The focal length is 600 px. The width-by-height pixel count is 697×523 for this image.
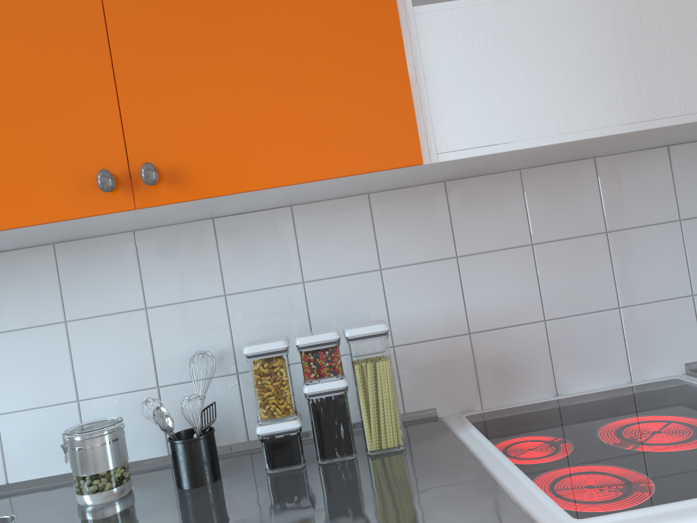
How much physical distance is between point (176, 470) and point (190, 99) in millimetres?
729

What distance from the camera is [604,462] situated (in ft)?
3.29

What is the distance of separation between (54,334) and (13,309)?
0.37ft

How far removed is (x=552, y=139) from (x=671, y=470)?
0.59 meters

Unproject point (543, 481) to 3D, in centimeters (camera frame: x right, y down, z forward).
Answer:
(34, 36, 97)

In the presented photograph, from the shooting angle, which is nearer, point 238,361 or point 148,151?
point 148,151

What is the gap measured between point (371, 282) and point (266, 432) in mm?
432

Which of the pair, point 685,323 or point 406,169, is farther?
point 685,323

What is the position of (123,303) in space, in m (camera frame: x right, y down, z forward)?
(-0.48, 0.11, 1.41)

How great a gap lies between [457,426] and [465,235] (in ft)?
1.45

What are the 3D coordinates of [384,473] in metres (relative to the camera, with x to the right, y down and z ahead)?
(0.10, 0.40, 1.11)

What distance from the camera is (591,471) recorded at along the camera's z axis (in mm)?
977

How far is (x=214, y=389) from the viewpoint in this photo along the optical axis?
4.65 ft

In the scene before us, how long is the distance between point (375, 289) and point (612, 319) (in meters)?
0.58

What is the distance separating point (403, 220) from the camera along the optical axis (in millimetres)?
1445

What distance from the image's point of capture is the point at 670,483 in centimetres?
89

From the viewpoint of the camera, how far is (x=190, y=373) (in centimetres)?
137

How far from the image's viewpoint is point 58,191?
1.06 meters

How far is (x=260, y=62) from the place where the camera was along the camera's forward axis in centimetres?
108

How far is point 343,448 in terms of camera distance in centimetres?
122

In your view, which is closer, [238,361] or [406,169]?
[406,169]
